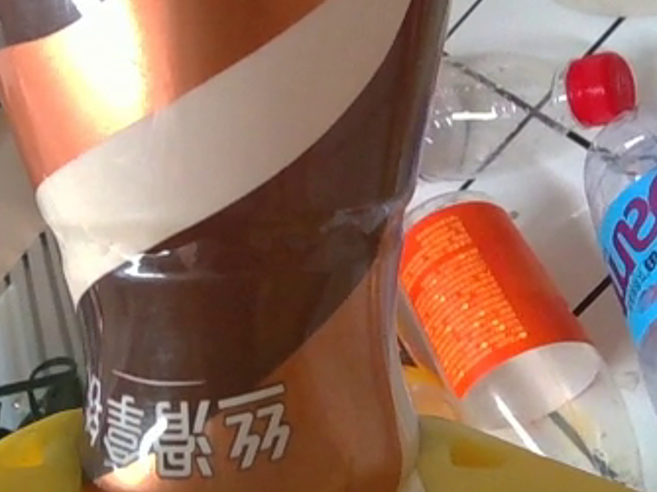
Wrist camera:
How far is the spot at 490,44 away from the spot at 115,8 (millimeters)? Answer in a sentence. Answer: I'd say 432 millimeters.
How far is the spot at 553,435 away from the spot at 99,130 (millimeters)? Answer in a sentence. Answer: I'd say 305 millimeters.
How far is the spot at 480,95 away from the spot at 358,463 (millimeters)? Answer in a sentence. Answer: I'd say 391 millimeters.
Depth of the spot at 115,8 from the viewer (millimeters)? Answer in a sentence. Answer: I'd say 57 millimeters.
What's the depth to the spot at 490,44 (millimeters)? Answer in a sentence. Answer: I'd say 462 millimeters.
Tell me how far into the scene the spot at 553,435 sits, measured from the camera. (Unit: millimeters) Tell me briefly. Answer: Approximately 333 millimeters.
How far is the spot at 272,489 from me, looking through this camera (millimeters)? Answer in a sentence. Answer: The spot at 272,489 sits about 70 millimeters away.
